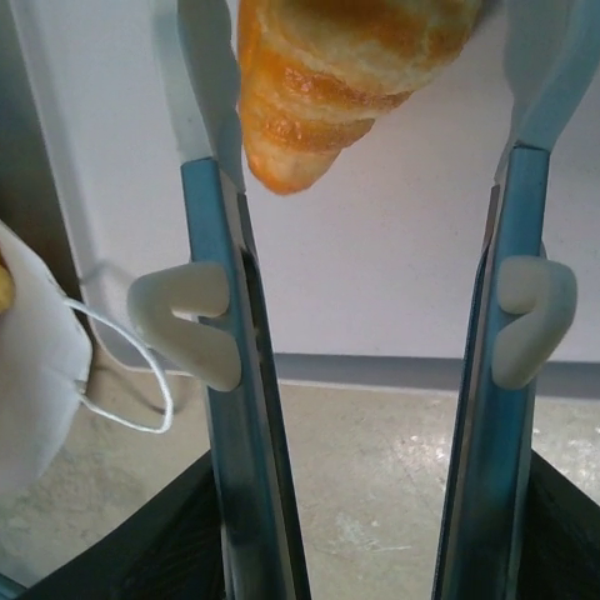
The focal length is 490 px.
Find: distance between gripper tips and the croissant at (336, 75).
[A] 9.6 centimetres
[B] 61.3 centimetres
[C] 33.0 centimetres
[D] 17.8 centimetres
A
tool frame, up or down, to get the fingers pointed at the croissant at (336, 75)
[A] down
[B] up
B
